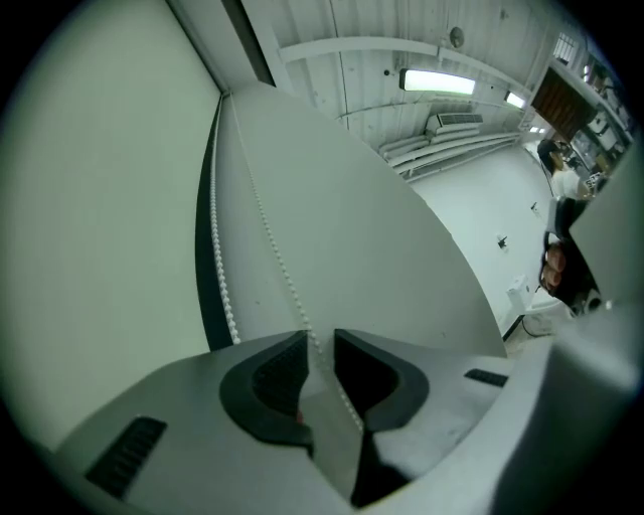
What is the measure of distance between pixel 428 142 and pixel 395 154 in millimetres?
606

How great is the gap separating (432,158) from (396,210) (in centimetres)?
240.6

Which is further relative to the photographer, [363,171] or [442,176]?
[442,176]

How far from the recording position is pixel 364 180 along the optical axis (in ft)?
0.481

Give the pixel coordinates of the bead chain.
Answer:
(265, 221)

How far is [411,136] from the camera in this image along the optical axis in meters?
1.568

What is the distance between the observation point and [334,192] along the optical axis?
14.7 cm

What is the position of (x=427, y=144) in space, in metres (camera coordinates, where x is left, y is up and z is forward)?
(-1.422, 1.536, 1.514)

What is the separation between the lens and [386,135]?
4.854ft

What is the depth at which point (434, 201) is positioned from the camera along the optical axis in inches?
68.84

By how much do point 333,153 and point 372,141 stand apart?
1.966 m

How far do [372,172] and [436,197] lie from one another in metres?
2.363

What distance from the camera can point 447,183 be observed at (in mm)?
1758

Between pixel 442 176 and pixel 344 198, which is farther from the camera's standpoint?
pixel 442 176

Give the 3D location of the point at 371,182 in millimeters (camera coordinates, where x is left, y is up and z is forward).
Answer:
(-53, 79, 145)

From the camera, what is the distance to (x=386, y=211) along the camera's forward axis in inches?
5.33

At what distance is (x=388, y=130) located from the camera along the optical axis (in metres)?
1.422
